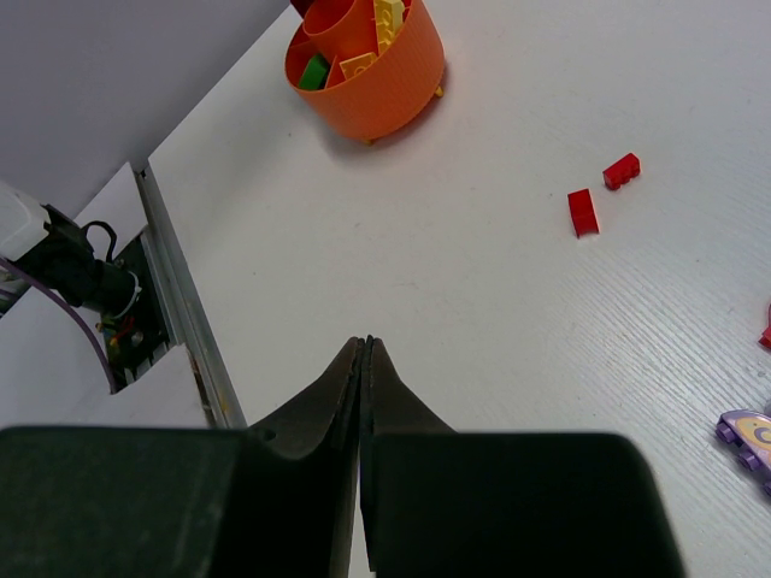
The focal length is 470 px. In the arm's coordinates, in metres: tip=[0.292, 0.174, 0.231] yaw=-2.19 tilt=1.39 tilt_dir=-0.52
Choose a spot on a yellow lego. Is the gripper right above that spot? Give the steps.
Yellow lego: pixel (354, 65)
Spot straight below the gripper: (527, 450)
Error right in the image ≈ -0.093 m
Error up in the image ≈ 0.338 m
Image right, in the arm's axes = (cos(yaw), sin(yaw)) = (cos(-2.19), sin(-2.19)) = (-0.580, -0.814)
Image up, in the arm's axes = (-sin(yaw), cos(yaw)) = (0.814, -0.580)
Move = error right × image right + error up × image up = -0.093 × (-0.580, -0.814) + 0.338 × (0.814, -0.580) = (0.329, -0.120) m
Goal = tip + move = (0.292, 0.174) + (0.329, -0.120) = (0.621, 0.054) m
Length of the move = √(0.329² + (-0.120)²) = 0.350 m
Lined up (within 0.02 m)? 0.350 ≥ 0.02, so no
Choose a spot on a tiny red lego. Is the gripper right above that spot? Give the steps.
Tiny red lego: pixel (622, 171)
Spot straight below the gripper: (527, 450)
Error right in the image ≈ 0.100 m
Error up in the image ≈ 0.188 m
Image right, in the arm's axes = (cos(yaw), sin(yaw)) = (cos(-2.19), sin(-2.19)) = (-0.580, -0.814)
Image up, in the arm's axes = (-sin(yaw), cos(yaw)) = (0.814, -0.580)
Move = error right × image right + error up × image up = 0.100 × (-0.580, -0.814) + 0.188 × (0.814, -0.580) = (0.095, -0.190) m
Goal = tip + move = (0.292, 0.174) + (0.095, -0.190) = (0.387, -0.016) m
Length of the move = √(0.095² + (-0.190)²) = 0.212 m
Lined up (within 0.02 m)? 0.212 ≥ 0.02, so no
